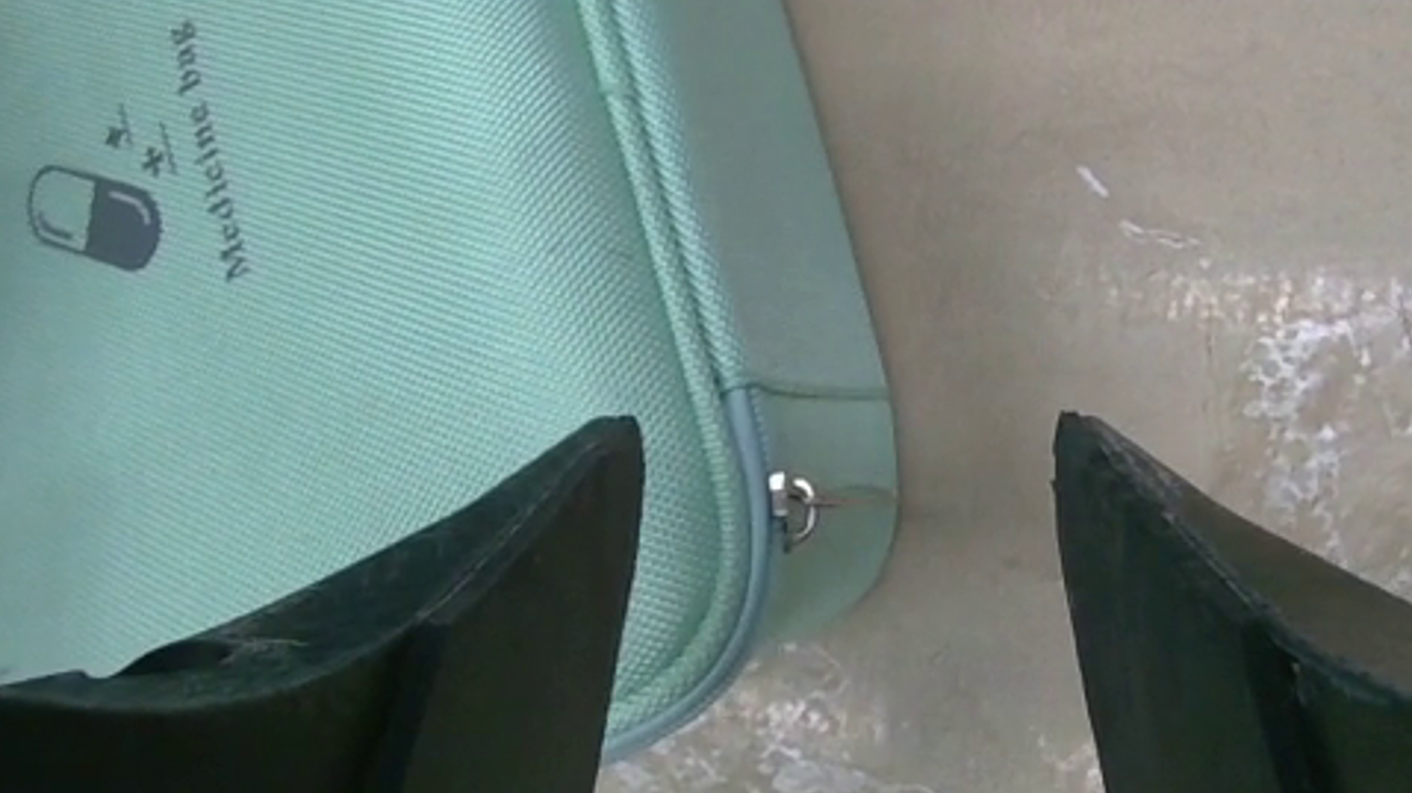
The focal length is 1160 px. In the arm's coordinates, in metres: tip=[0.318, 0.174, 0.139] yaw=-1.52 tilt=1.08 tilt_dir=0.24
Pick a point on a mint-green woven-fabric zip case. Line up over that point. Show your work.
Mint-green woven-fabric zip case: pixel (352, 137)
Going straight down, the gripper lands at: (1025, 471)
Gap right in the image ~ -0.103 m
Gap up in the image ~ 0.059 m
Image right, in the arm's axes = (cos(yaw), sin(yaw)) = (cos(-1.52), sin(-1.52)) = (0.051, -0.999)
Image up, in the arm's axes = (-sin(yaw), cos(yaw)) = (0.999, 0.051)
Move = gap right * image right + gap up * image up = -0.103 * (0.051, -0.999) + 0.059 * (0.999, 0.051) = (0.054, 0.106) m
Target = tip + move = (0.318, 0.174) + (0.054, 0.106) = (0.372, 0.280) m
Distance to move = sqrt(0.054**2 + 0.106**2) = 0.119 m
Lined up before the move (within 0.02 m)? 0.119 >= 0.02, so no
